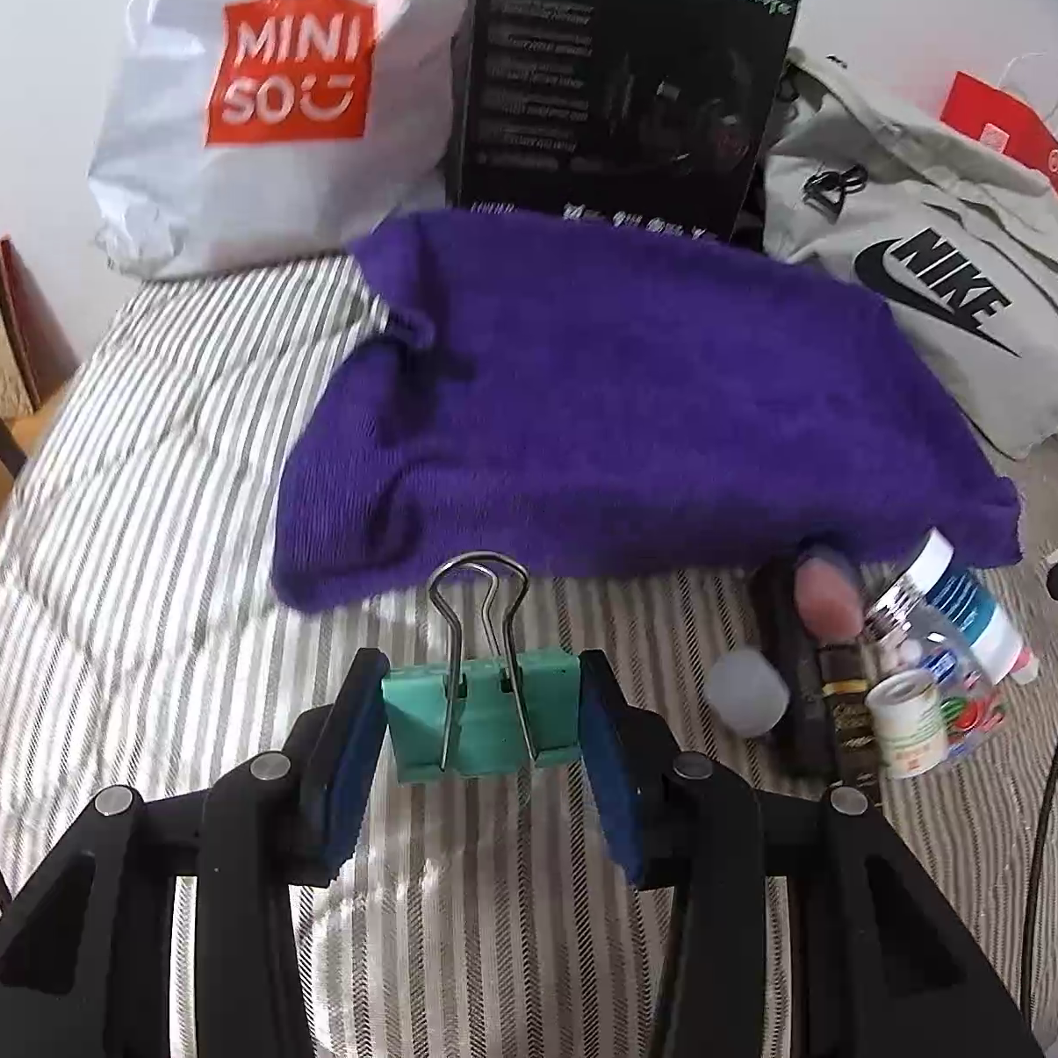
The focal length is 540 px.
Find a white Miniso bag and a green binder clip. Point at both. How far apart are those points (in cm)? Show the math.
White Miniso bag: at (280, 104), depth ≈ 19.7 cm
Green binder clip: at (495, 715), depth ≈ 10.6 cm
Difference in the image plane ≈ 27.2 cm
Depth difference = 19.7 − 10.6 = 9.1 cm
Straight-line distance = √(difference in the image plane² + depth difference²) = √(27.2² + 9.1²) = 28.7 cm
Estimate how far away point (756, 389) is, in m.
0.253
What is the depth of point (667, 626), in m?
0.179
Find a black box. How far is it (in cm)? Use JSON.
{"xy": [622, 76], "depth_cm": 24.2}
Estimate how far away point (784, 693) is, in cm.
14.7
